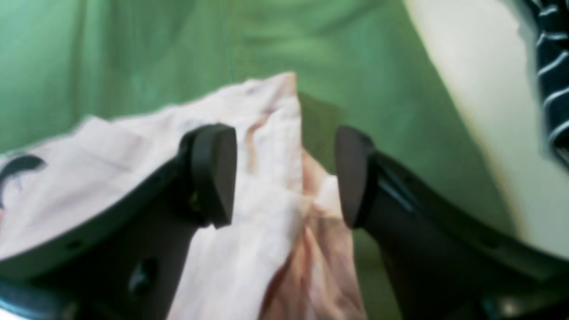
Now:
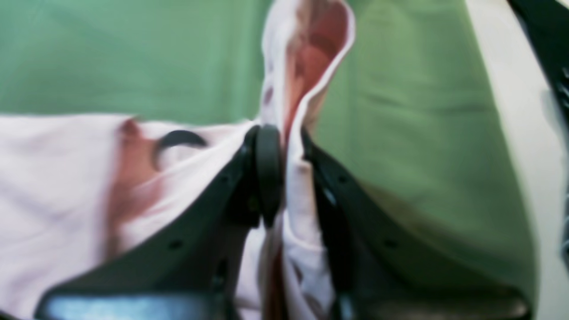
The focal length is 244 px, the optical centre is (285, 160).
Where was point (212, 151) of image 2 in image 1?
[45, 174]
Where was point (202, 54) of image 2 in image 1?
[41, 68]
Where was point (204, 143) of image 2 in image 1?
[37, 167]
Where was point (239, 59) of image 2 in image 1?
[84, 58]
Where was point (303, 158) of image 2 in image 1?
moved
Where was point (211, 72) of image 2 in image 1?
[55, 83]
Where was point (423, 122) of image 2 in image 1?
[319, 51]
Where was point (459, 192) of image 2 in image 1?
[381, 120]
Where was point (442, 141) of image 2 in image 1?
[348, 65]
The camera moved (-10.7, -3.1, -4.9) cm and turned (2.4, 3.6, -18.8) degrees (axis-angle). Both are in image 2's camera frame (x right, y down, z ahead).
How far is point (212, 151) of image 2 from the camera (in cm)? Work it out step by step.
Match in image 1: (45, 174)
Lens distortion: small
Without the rotation = (45, 174) rotated by (-2.4, -3.6, 18.8) degrees = (21, 100)
Parallax in x = 21 − 212 = -191 px
Pixels from centre = 21 − 285 = -264 px
Depth = (focal length × move right − pixels from centre × move ahead) ÷ parallax = (244 × (-10.7) − (-264) × (-4.9)) ÷ (-191) = (-2610.8 − 1293.6) ÷ (-191) = -3904.4 ÷ (-191) = 20.4 cm
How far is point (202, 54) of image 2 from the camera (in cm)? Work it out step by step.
Match in image 1: (41, 68)
Lens distortion: small
Without the rotation = (41, 68) rotated by (-2.4, -3.6, 18.8) degrees = (59, -5)
Parallax in x = 59 − 202 = -143 px
Pixels from centre = 59 − 285 = -226 px
Depth = (focal length × move right − pixels from centre × move ahead) ÷ parallax = (244 × (-10.7) − (-226) × (-4.9)) ÷ (-143) = (-2610.8 − 1107.4) ÷ (-143) = -3718.2 ÷ (-143) = 26.0 cm
